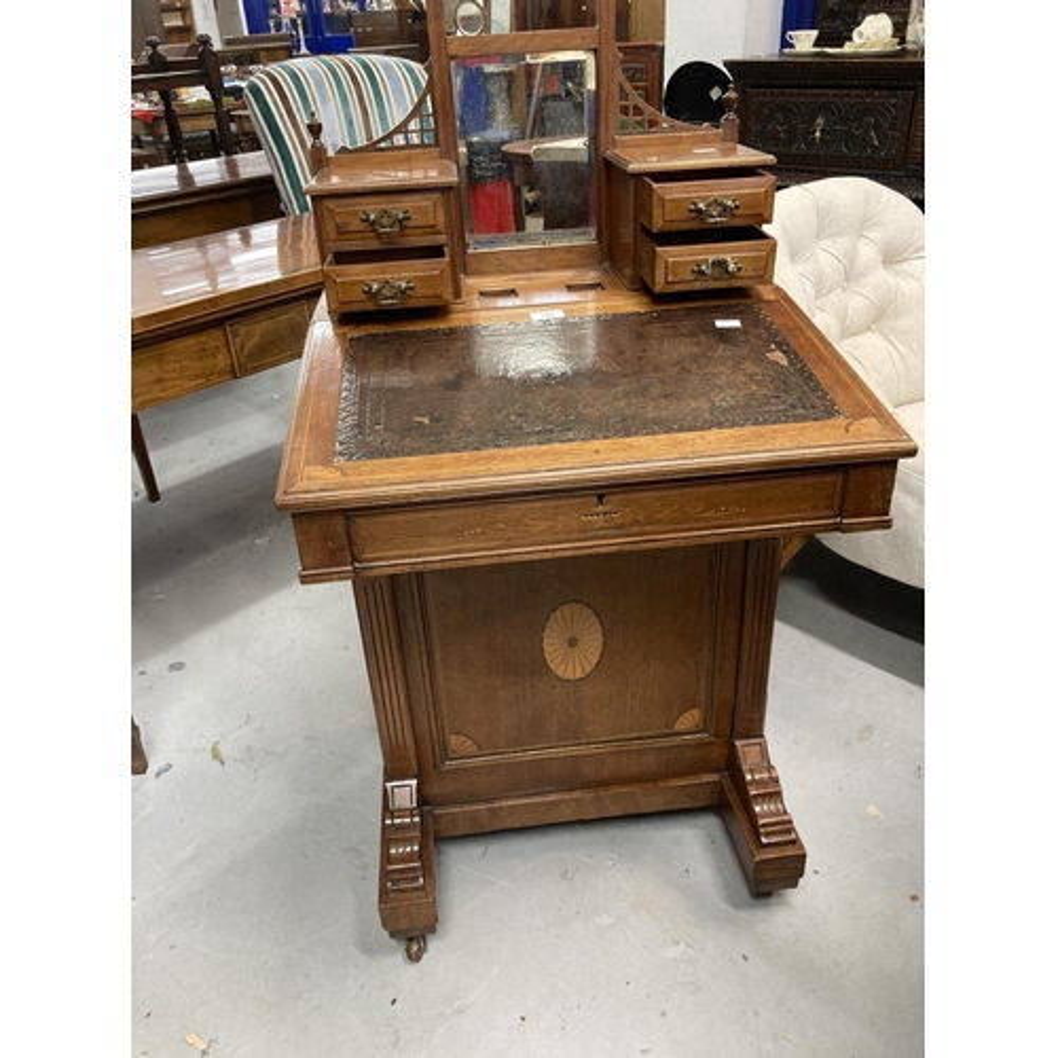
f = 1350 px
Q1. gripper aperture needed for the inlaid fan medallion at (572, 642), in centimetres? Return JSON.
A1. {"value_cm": 6.2}

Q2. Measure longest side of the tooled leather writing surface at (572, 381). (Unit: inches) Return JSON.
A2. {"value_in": 17.1}

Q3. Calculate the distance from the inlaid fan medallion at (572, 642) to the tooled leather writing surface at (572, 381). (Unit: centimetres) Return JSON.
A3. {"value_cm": 32.1}

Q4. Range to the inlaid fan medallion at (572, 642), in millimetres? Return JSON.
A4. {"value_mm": 1447}

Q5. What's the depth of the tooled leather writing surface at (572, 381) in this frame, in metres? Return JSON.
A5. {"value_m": 1.257}

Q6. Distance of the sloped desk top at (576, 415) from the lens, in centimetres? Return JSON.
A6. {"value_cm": 120.2}

